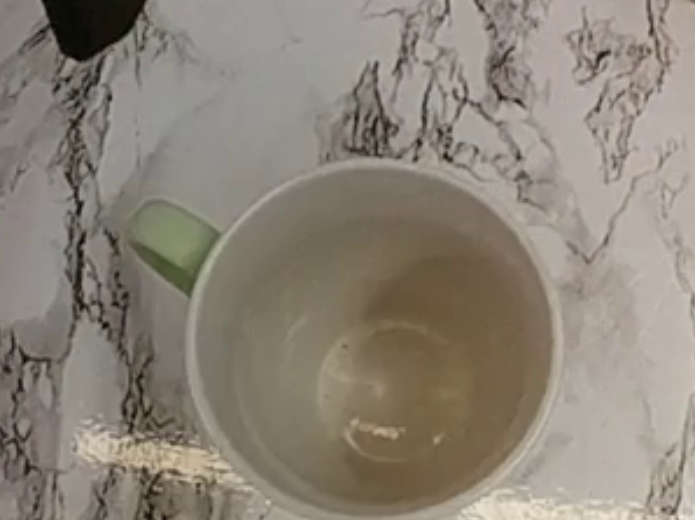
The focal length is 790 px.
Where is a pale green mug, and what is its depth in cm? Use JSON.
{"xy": [374, 336], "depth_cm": 26.6}
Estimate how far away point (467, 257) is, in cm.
19.8
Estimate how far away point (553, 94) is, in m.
0.288
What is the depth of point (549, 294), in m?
0.161
